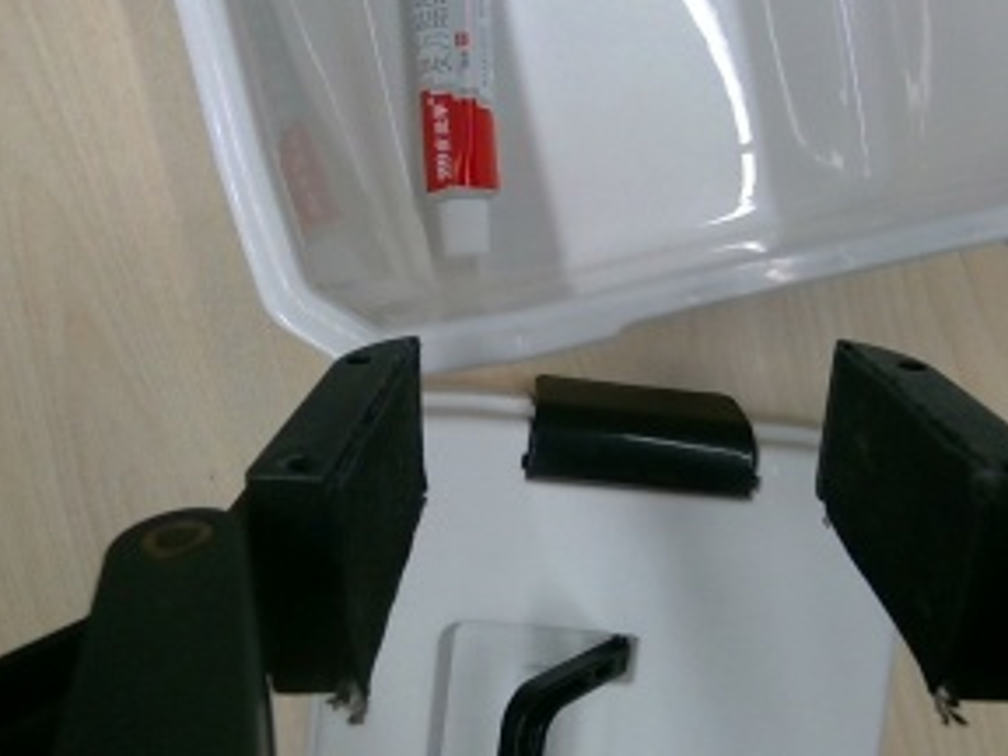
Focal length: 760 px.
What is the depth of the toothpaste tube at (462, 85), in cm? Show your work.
Physical size ≈ 2.1 cm
Edges: (417, 88), (491, 84)
Size in the image = sqrt((491 - 417)^2 + (88 - 84)^2) = 74 px
Distance from the camera = focal length * physical size / size in the image = 760 * 2.1 / 74 = 21.6 cm
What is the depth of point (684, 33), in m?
0.243
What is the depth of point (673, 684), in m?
0.229
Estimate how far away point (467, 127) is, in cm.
22.0
